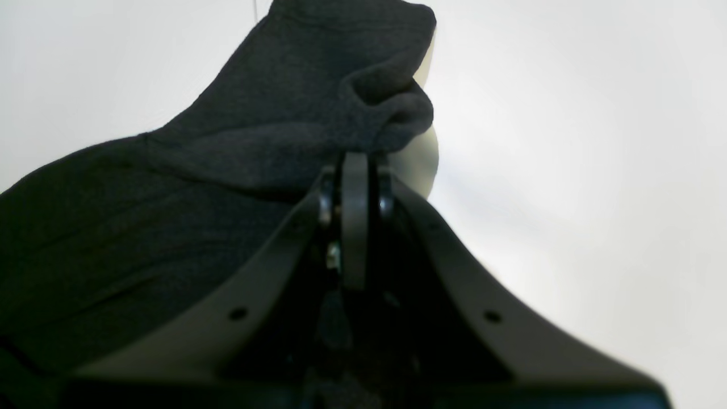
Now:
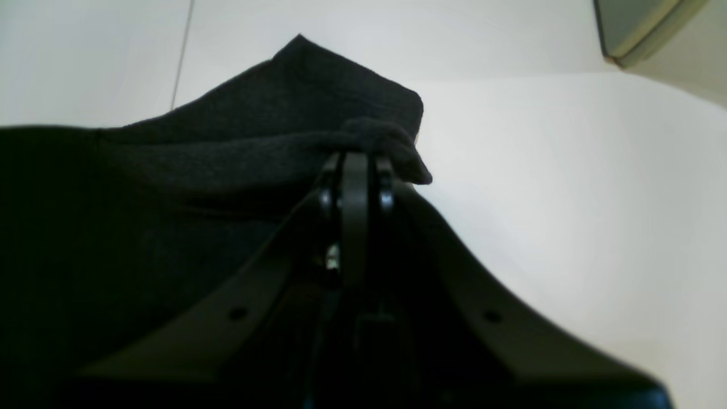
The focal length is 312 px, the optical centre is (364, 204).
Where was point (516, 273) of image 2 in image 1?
[634, 83]
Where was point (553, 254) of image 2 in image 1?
[677, 55]
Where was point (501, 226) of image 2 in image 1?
[613, 36]
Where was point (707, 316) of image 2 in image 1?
out of view
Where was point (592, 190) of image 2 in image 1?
out of view
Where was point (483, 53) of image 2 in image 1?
out of view
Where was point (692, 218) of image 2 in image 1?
out of view
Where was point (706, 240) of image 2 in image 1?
out of view
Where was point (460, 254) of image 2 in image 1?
on the gripper
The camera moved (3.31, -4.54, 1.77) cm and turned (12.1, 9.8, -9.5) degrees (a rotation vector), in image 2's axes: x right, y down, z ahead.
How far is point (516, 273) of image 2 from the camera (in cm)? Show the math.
In image 1: (634, 83)
Lens distortion: small
Corrected for the turn = (634, 83) rotated by (-12.1, -9.8, 9.5) degrees = (552, 198)
Parallax in y = 198 - 273 = -75 px
Pixels from centre = 198 - 204 = -6 px
Depth = (focal length * move down - pixels from centre * move ahead) / parallax = (312 * (-4.54) - (-6) * 1.77) / (-75) = (-1416.48 - (-10.62)) / (-75) = -1405.86 / (-75) = 18.7 cm
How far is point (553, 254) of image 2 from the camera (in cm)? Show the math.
In image 1: (677, 55)
Lens distortion: small
Corrected for the turn = (677, 55) rotated by (-12.1, -9.8, 9.5) degrees = (584, 182)
Parallax in y = 182 - 254 = -72 px
Pixels from centre = 182 - 204 = -22 px
Depth = (focal length * move down - pixels from centre * move ahead) / parallax = (312 * (-4.54) - (-22) * 1.77) / (-72) = (-1416.48 - (-38.94)) / (-72) = -1377.54 / (-72) = 19.1 cm
